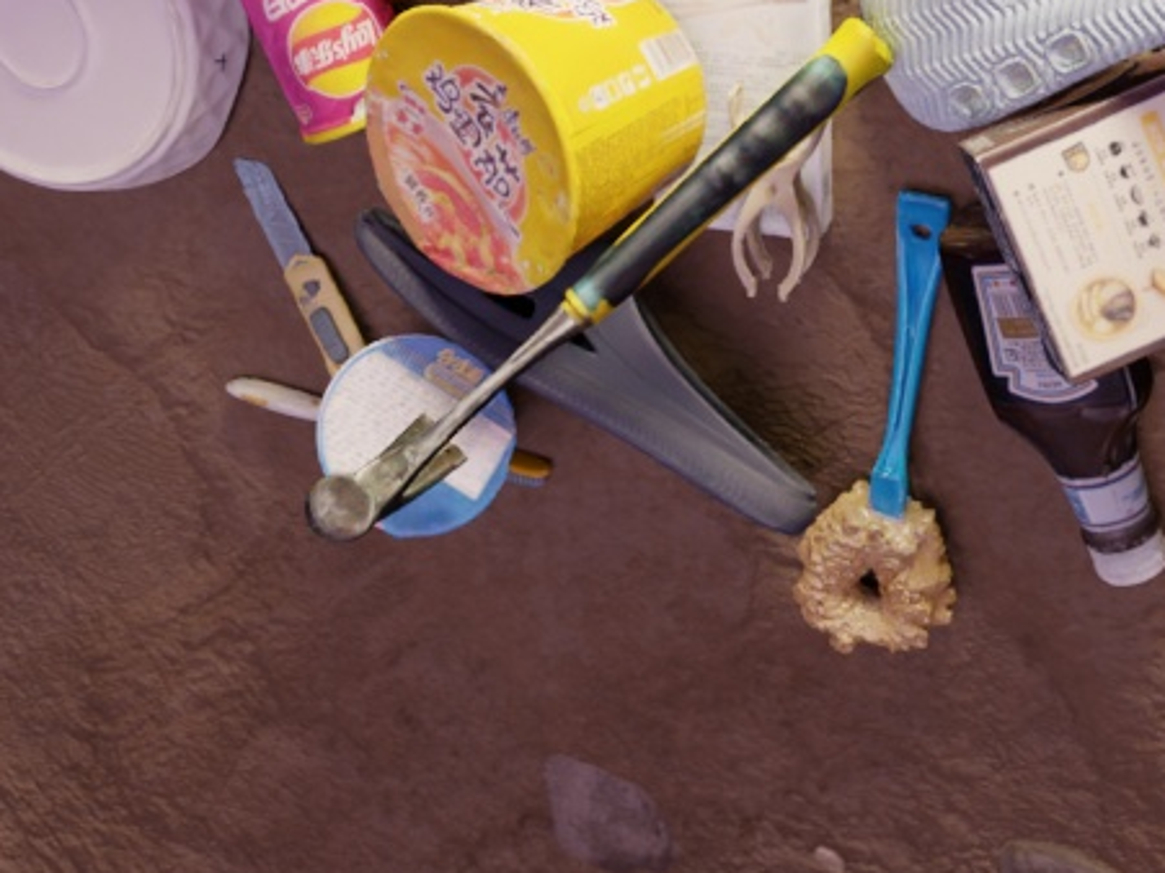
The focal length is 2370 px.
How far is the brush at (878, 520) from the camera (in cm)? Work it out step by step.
Edge pixels: (904, 190), (904, 652)
True size across the view ≈ 22.7 cm
Size in pixels = 652 - 190 = 462 px
Depth = focal length · true size / size in pixels = 2370 · 22.7 / 462 = 116.4 cm
